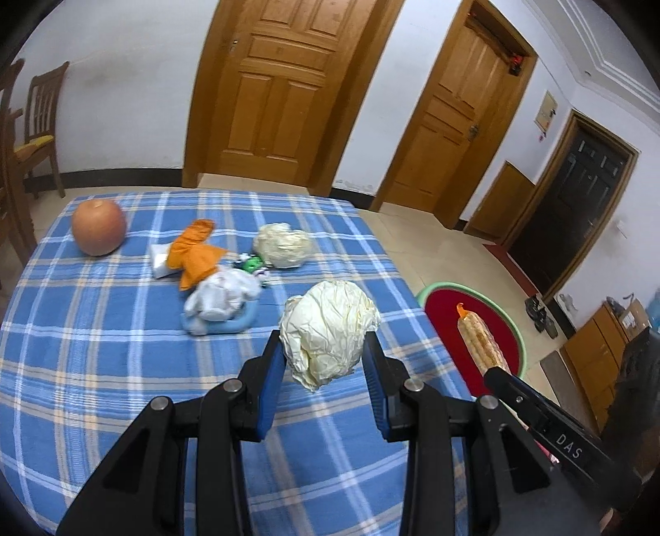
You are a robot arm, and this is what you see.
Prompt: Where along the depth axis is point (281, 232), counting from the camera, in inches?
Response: Close to 10.6 inches.

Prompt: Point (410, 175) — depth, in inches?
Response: Around 78.2 inches.

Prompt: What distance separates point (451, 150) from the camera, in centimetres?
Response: Somewhere near 187.4 centimetres.

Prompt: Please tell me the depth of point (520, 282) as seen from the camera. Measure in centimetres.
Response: I'd say 201.5 centimetres.

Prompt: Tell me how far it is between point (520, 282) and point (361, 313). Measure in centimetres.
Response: Somewhere around 271.7 centimetres.

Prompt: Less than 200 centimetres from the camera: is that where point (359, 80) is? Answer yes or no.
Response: Yes.

